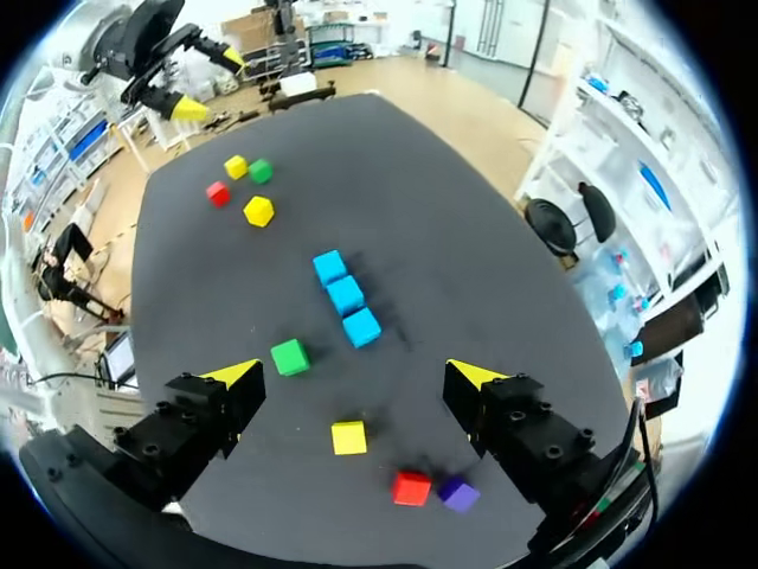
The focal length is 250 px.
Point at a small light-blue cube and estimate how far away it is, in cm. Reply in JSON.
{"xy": [329, 267], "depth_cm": 28.8}
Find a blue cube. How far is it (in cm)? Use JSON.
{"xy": [361, 326], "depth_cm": 25.5}
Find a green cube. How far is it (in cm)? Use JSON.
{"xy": [290, 358], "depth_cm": 23.7}
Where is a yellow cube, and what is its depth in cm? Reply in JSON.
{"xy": [348, 435], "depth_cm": 20.3}
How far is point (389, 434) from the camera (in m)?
0.23
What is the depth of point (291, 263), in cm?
32.2
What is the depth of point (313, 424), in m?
0.23
